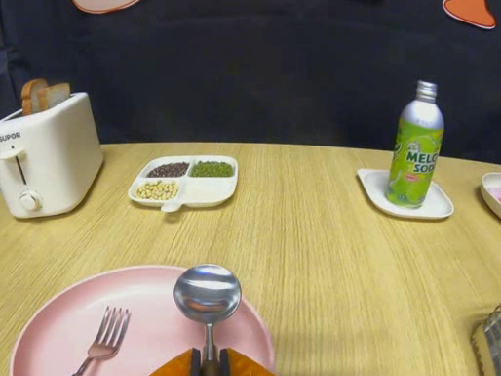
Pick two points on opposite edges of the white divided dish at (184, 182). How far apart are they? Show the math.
Physical size ≈ 16.4 cm
Opposite edges: (131, 186), (237, 180)
Apparent size = √((237 - 131)² + (186 - 180)²) = 106 px
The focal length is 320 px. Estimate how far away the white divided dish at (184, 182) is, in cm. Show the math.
Distance = focal length · physical size / apparent size = 320 · 16.4 / 106 = 49.5 cm
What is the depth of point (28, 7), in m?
0.589
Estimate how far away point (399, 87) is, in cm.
55.7
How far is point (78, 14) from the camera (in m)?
0.605
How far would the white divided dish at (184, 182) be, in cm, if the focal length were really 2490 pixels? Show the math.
Distance = focal length · physical size / apparent size = 2490 · 16.4 / 106 = 385.2 cm
